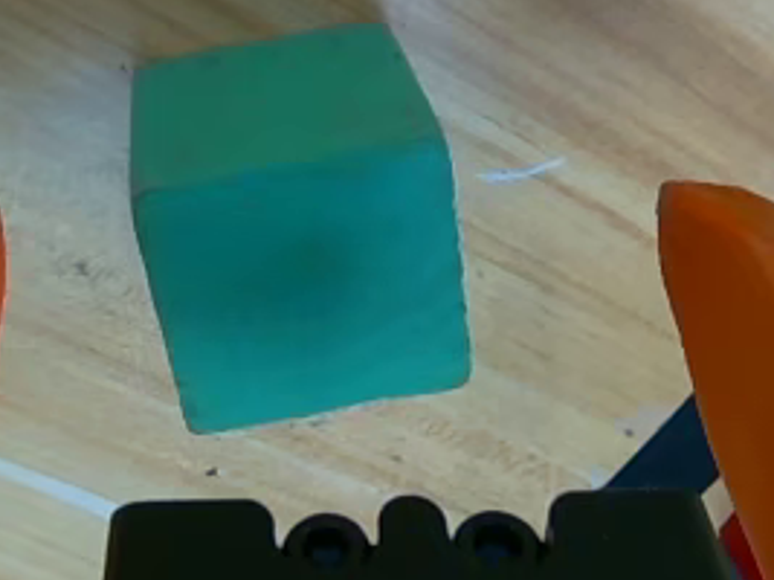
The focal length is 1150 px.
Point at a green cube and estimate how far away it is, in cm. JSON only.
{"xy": [288, 160], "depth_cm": 14.2}
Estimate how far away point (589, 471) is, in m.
0.224
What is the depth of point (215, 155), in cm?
14.6
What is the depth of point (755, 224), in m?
0.118
